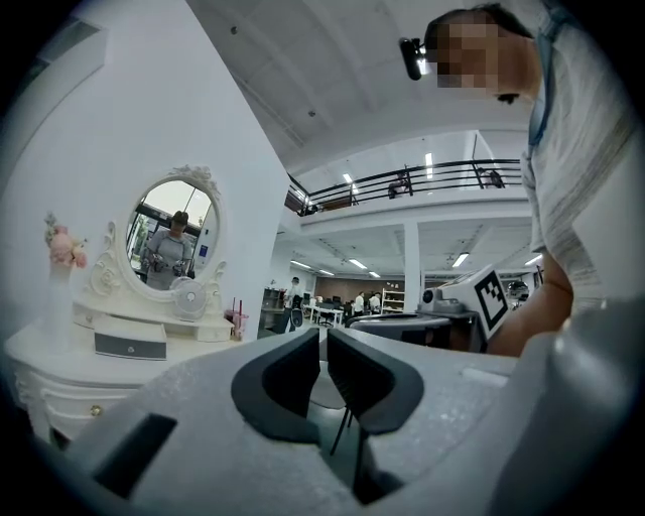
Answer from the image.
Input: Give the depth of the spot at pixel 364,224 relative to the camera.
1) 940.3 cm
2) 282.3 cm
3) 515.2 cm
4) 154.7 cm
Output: 2) 282.3 cm
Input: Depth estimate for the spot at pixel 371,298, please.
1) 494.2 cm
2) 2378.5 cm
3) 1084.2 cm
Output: 1) 494.2 cm
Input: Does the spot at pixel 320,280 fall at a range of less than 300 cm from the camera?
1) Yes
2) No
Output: 2) No
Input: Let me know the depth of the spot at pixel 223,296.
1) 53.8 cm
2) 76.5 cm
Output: 2) 76.5 cm
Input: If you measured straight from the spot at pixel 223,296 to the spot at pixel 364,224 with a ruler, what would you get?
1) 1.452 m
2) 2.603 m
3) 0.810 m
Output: 2) 2.603 m
